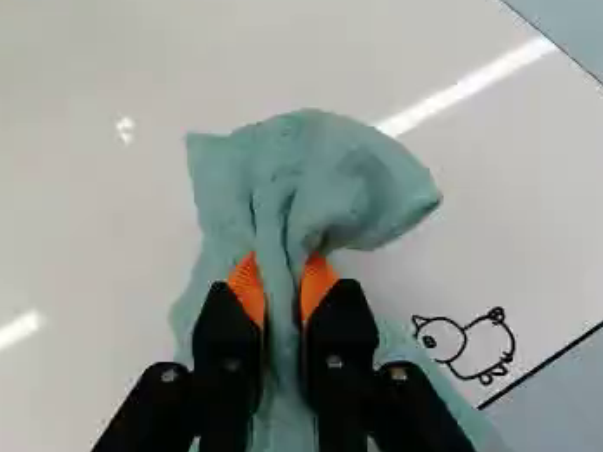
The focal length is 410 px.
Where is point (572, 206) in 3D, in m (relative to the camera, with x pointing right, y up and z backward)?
(0.188, 0.014, -0.297)

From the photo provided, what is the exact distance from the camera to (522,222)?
0.968 feet

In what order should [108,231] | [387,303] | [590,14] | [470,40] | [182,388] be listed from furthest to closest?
1. [590,14]
2. [470,40]
3. [108,231]
4. [387,303]
5. [182,388]

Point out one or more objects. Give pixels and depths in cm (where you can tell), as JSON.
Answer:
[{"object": "towel", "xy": [309, 168]}, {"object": "black line drawing", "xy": [465, 345], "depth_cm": 27.1}]

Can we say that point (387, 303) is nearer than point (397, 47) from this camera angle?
Yes

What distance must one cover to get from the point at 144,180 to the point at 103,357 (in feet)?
0.44

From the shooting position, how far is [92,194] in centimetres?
32.1

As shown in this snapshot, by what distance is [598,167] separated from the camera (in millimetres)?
306

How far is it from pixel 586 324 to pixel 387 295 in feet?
0.40

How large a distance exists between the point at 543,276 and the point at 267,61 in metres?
0.27

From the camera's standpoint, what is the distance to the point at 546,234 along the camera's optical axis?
0.29m

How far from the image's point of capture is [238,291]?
5.86 inches

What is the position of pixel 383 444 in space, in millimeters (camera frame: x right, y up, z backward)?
(24, -64, -127)

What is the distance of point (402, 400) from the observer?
121mm

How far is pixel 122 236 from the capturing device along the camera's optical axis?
30.8 centimetres

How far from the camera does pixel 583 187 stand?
0.30 m

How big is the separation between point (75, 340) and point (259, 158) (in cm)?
19.9

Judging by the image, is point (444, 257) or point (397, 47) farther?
point (397, 47)
